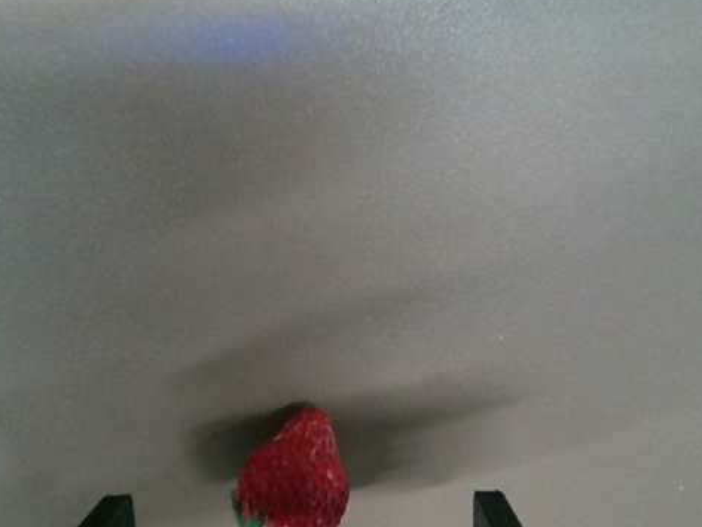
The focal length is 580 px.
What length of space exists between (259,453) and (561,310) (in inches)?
3.56

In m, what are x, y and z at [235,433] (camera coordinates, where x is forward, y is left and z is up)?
(0.162, 0.033, -0.049)

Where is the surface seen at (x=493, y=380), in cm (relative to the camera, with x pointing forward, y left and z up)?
(16.4, -4.1, -3.4)

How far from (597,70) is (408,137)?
0.151 ft

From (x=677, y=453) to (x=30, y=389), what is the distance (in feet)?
0.639

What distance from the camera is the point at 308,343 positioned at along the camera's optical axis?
0.153 m

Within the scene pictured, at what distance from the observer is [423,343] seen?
15.7 cm

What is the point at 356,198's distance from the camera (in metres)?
0.140

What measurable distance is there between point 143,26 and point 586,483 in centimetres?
18.0

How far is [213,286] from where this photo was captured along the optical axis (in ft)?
0.474

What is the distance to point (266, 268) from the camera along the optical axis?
0.144 m

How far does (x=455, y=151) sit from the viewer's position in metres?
0.138

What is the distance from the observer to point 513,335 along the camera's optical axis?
0.159 metres

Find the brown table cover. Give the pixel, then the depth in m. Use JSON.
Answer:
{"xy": [339, 155], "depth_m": 0.136}

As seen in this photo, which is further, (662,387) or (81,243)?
(662,387)

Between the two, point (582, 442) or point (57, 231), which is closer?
point (57, 231)

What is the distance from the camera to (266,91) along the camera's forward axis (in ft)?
0.422

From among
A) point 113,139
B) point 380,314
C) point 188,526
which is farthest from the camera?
point 188,526
